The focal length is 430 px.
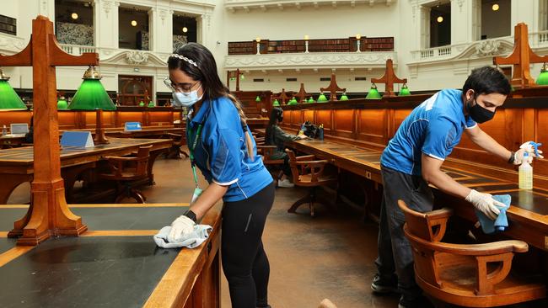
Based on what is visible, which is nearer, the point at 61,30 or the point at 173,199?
the point at 173,199

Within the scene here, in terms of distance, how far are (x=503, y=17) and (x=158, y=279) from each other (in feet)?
75.2

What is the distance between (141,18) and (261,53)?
7025 millimetres

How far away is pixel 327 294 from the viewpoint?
9.68 ft

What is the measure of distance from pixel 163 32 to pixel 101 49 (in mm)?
3011

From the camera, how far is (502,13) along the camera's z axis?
20.1 m

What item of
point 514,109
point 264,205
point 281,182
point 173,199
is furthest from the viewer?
point 281,182

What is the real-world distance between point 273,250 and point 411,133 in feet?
6.80

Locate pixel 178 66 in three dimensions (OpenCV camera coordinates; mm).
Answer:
(-338, -308, 1521)

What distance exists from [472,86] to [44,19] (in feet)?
6.03

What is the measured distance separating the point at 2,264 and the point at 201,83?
0.84 m

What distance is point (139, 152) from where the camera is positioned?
17.6 ft

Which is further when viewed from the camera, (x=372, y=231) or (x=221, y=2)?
(x=221, y=2)

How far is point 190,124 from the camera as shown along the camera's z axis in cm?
165

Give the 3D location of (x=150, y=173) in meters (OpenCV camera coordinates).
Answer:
(-2.08, 0.33, 7.25)

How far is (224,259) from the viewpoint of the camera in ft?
5.72

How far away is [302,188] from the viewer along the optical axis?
6.93 m

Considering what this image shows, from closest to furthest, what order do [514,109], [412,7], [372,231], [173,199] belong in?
[514,109], [372,231], [173,199], [412,7]

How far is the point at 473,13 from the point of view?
17844 millimetres

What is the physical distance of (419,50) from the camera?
19.4m

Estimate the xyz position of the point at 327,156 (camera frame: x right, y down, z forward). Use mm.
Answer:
(622, 24, 5004)

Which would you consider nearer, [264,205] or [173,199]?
[264,205]

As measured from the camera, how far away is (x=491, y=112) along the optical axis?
79.5 inches
